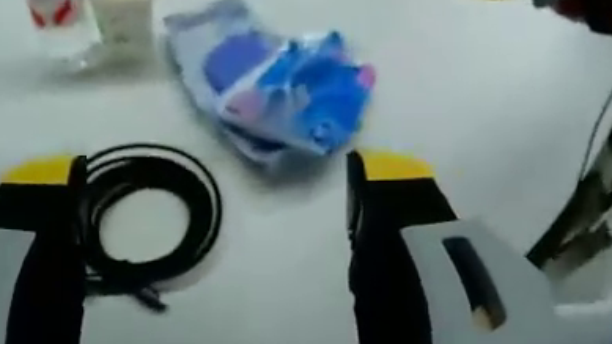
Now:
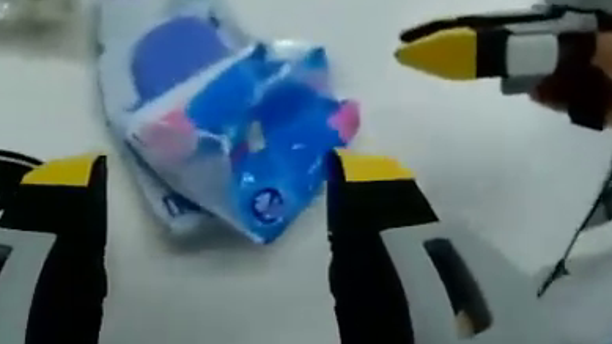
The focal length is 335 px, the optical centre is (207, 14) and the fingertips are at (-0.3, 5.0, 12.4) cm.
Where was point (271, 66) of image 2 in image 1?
[303, 52]
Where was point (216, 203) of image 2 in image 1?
[289, 137]
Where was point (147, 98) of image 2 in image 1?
[222, 90]
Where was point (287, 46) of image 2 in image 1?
[311, 38]
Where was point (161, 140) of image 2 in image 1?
[245, 106]
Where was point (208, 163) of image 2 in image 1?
[278, 115]
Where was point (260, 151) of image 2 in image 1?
[309, 103]
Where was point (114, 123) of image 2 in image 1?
[205, 110]
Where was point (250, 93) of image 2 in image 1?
[293, 69]
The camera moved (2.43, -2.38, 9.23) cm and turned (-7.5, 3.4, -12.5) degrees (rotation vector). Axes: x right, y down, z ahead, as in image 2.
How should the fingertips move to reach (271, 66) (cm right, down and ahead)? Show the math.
In image 1: (303, 52)
Lens distortion: small
Corrected for the turn = (303, 52) rotated by (7.5, -3.4, 12.5) degrees = (276, 25)
Shift in y = 25 - 66 = -41 px
Pixels from centre = 25 - 14 = 11 px
Depth = (focal length * move down - pixels from centre * move ahead) / shift = (335 * (-2.38) - 11 * 9.23) / (-41) = (-797.3 - 101.53) / (-41) = -898.83 / (-41) = 21.9 cm
Right of the camera: about 4.3 cm
Down from the camera: about 3.5 cm
From the fingertips = (right, down, depth) - fingertips = (4.3, 3.5, 21.9) - (-0.3, 5.0, 12.4) = (4.6, -1.5, 9.5) cm
Between the fingers? no
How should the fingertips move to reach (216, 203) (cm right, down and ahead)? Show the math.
In image 1: (289, 137)
Lens distortion: too large to triangulate
Depth: about 13.7 cm
Right of the camera: about 0.4 cm
Down from the camera: about 8.7 cm
From the fingertips = (right, down, depth) - fingertips = (0.4, 8.7, 13.7) - (-0.3, 5.0, 12.4) = (0.7, 3.7, 1.3) cm
Between the fingers? no
